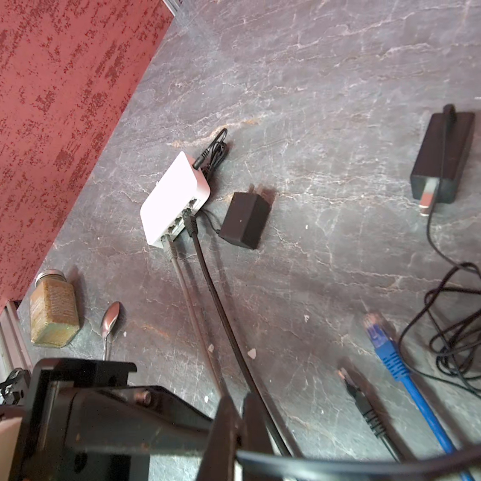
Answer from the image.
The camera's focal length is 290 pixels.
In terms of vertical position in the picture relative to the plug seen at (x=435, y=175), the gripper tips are further down.
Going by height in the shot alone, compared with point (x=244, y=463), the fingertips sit higher.
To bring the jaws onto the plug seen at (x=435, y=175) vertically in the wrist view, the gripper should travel 4cm up.
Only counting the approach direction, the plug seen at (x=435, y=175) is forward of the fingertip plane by 13cm.
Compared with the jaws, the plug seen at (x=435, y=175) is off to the right.
